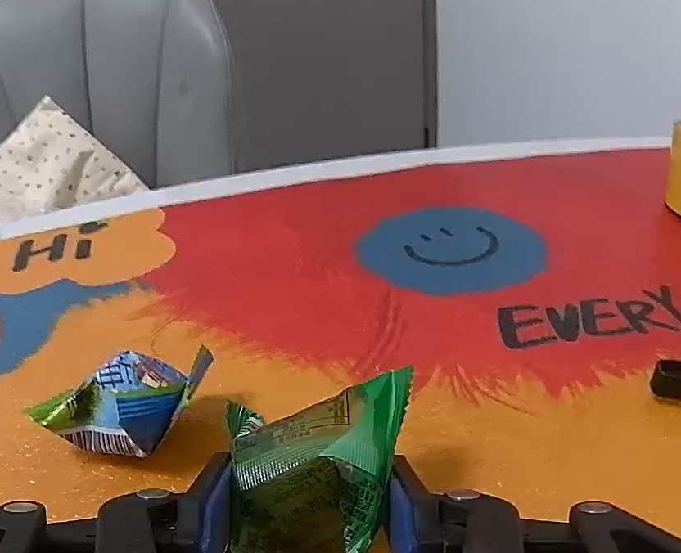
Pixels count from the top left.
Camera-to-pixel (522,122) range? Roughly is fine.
Close to 136 cm.
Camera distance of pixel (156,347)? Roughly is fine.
About 24 cm.
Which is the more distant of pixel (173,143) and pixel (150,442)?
I think pixel (173,143).
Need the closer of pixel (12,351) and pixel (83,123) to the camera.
Should be pixel (12,351).
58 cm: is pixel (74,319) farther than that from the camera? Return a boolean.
False
